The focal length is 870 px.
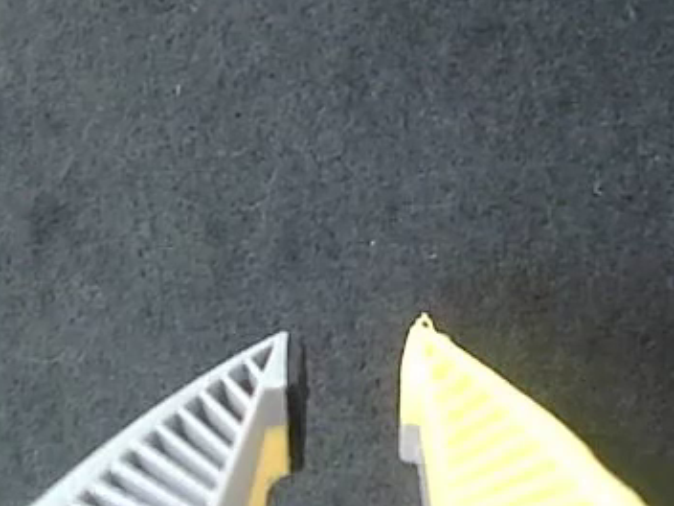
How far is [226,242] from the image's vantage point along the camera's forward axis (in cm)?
17.7

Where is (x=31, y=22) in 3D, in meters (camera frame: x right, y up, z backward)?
(-0.073, 0.055, -0.206)

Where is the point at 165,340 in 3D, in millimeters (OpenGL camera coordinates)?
(-35, -18, -178)

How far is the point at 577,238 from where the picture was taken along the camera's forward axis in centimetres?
15.3

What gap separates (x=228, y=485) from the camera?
9.7 centimetres

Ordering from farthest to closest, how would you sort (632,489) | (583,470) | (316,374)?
1. (316,374)
2. (632,489)
3. (583,470)

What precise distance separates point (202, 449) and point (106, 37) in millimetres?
123

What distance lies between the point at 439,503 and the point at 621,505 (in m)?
0.019

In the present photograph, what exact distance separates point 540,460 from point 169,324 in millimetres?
98

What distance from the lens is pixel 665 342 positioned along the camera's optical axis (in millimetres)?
145

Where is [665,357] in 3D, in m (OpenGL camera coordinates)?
(0.054, -0.017, -0.144)

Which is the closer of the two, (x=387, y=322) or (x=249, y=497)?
(x=249, y=497)

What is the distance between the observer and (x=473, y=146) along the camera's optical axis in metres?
0.162

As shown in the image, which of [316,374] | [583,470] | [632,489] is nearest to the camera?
[583,470]

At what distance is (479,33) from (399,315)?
2.21 inches

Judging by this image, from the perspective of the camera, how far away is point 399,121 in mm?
168

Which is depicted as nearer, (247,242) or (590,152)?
(590,152)

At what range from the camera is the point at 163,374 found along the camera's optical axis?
17.7 cm

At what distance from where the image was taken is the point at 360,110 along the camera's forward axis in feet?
0.563

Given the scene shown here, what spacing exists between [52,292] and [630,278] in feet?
0.392

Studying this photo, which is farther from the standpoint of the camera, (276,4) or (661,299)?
(276,4)

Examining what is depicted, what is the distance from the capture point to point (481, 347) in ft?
0.509

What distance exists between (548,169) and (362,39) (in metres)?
0.047
